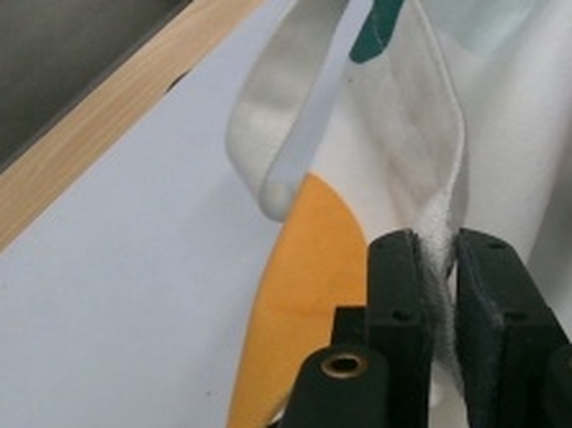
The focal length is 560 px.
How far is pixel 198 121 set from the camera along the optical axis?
357 mm

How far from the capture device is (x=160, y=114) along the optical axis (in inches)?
14.78

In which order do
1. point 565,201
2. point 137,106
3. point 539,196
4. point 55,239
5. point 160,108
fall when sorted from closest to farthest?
1. point 539,196
2. point 565,201
3. point 55,239
4. point 160,108
5. point 137,106

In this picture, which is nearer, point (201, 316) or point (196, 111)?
point (201, 316)

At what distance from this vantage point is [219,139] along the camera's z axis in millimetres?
341

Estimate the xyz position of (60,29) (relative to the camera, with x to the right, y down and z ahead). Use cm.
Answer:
(-65.2, -54.3, 181.1)

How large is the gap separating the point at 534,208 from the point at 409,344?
4.17 inches

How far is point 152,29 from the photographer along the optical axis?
5.364 feet

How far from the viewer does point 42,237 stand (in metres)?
0.349

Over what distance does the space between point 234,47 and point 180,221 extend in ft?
0.452

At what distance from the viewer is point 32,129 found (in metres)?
1.566

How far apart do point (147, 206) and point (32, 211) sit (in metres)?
0.112

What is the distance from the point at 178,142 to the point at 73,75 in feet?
4.670

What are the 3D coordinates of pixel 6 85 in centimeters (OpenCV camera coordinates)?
(-76.6, -35.4, 172.8)

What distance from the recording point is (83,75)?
162.8cm

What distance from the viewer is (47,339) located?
303 millimetres

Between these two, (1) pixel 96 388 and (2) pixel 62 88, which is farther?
(2) pixel 62 88

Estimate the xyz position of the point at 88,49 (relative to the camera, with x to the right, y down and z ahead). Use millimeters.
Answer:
(-536, -454, 1690)

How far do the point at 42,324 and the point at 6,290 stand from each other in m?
0.040

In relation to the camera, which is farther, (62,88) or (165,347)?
(62,88)

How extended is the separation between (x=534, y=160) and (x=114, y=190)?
257 millimetres

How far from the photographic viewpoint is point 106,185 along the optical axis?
35.5 cm

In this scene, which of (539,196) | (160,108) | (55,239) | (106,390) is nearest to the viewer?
(539,196)
